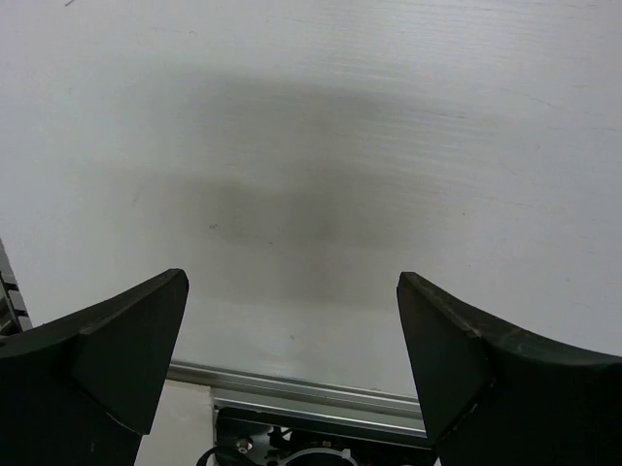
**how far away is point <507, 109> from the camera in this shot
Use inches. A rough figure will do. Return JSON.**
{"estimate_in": 7}

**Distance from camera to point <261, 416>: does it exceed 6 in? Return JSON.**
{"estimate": true}

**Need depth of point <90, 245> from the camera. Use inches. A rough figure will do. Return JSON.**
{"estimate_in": 10}

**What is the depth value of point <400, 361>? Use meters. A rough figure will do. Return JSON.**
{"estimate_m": 0.29}

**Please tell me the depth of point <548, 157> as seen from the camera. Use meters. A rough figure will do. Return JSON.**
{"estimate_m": 0.20}

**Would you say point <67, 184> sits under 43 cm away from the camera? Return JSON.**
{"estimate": true}

